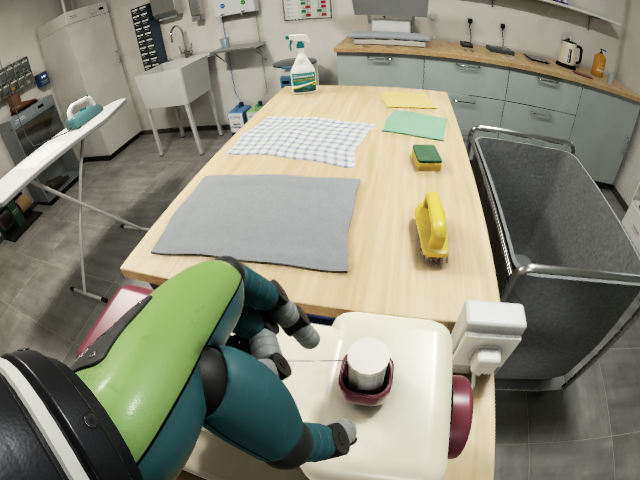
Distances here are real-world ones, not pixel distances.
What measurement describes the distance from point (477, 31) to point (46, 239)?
13.118 feet

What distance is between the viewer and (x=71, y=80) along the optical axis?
2465 millimetres

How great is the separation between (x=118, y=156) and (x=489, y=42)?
3868 millimetres

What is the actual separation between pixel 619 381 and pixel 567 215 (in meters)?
0.89

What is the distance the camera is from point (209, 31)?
2581 millimetres

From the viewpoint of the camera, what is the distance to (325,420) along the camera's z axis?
20.7 centimetres

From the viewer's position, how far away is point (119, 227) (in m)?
2.19

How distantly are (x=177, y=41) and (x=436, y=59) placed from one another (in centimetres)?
246.2

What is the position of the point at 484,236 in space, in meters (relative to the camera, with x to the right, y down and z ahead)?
(0.338, -0.007, 0.625)

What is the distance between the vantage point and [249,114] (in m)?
2.88

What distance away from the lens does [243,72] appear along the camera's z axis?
2.83m

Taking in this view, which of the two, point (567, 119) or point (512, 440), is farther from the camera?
point (567, 119)

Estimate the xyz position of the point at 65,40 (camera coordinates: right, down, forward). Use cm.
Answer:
(-249.1, -195.3, 214.9)

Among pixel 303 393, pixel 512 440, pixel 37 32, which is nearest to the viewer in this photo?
pixel 303 393

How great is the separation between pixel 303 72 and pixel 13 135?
284.3cm

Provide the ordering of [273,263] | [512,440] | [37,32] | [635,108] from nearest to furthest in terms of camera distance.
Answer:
[273,263] → [512,440] → [635,108] → [37,32]

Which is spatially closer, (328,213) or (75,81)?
(328,213)

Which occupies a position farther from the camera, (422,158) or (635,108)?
(635,108)

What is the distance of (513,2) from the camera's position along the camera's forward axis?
6.023 feet

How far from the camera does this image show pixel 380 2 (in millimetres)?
1898

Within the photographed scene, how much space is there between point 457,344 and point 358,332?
0.24 m

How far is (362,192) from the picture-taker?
0.76 meters

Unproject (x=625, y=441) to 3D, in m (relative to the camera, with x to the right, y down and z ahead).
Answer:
(1.349, 0.890, 0.817)
